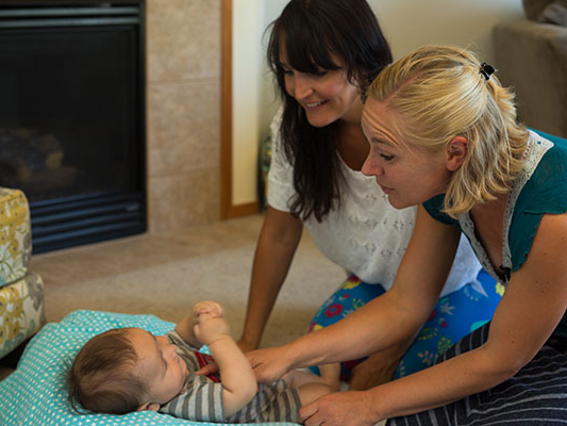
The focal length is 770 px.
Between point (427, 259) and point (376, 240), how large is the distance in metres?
0.37

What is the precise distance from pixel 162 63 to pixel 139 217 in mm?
603

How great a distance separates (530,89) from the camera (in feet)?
10.3

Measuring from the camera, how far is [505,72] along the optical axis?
3405mm

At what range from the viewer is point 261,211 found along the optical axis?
131 inches

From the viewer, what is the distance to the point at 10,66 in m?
2.62

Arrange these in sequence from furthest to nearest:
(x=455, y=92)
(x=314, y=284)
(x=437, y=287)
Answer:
(x=314, y=284)
(x=437, y=287)
(x=455, y=92)

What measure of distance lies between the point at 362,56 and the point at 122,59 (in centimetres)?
151

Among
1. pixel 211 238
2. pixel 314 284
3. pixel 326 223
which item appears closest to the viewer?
pixel 326 223

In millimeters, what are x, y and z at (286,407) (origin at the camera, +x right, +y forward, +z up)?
(6, 1457, -366)

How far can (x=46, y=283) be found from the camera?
249 cm

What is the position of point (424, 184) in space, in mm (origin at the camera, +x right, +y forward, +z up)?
(216, 1176, 43)

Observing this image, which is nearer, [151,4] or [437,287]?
[437,287]

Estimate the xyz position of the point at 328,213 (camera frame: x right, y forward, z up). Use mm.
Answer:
(104, 1797, -1)

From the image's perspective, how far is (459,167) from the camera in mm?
1140

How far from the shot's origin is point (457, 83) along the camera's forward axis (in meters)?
1.10

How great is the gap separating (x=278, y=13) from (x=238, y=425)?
6.79 feet

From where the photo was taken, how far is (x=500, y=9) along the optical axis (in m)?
3.64

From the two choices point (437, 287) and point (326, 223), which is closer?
point (437, 287)

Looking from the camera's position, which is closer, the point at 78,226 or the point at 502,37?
the point at 78,226

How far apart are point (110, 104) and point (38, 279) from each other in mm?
1154

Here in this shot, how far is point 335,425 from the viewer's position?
130 cm

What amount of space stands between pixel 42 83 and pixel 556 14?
2.04 meters
